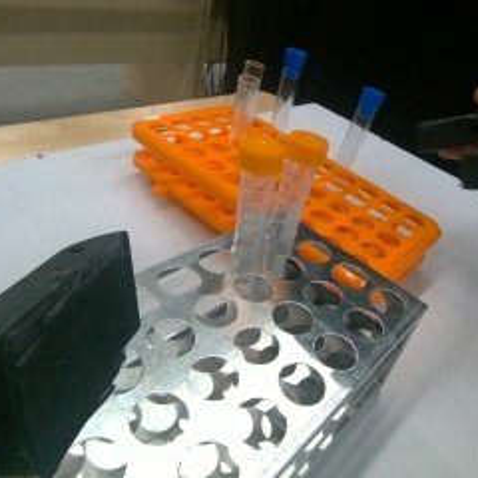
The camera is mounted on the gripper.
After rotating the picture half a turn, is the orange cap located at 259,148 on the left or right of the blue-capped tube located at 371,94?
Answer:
right
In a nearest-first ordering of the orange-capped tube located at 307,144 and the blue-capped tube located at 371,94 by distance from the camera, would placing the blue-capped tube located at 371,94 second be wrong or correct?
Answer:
correct
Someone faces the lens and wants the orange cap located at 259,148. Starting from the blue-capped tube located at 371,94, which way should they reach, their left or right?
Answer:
right
